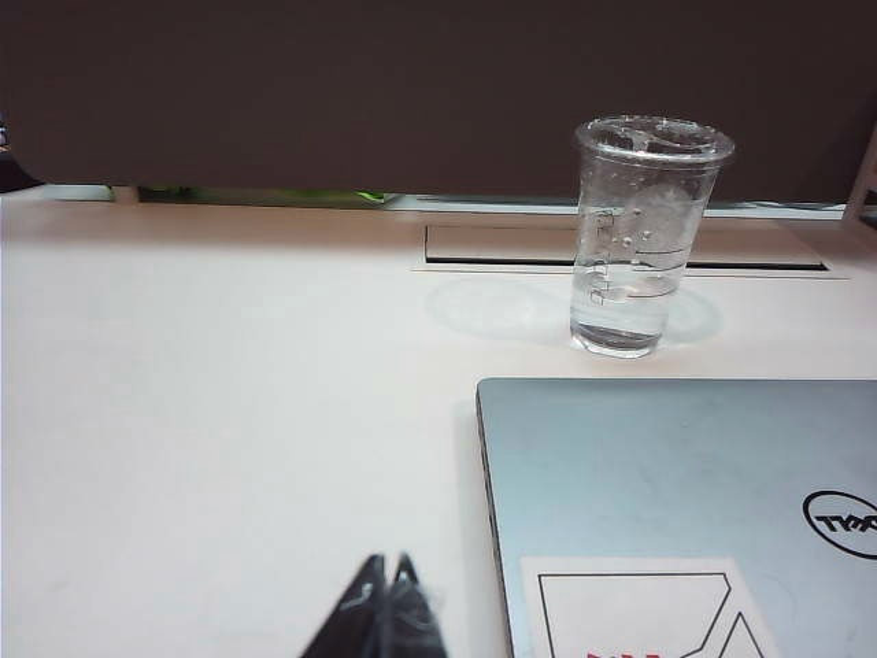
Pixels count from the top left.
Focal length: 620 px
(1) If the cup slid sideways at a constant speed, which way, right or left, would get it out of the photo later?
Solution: left
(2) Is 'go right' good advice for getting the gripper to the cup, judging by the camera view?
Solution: yes
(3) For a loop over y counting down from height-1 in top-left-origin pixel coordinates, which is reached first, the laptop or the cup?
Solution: the laptop
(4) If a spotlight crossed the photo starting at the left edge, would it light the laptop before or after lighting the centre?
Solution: after
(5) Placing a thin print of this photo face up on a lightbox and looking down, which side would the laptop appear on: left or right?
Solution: right
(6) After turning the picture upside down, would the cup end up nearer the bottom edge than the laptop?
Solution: yes
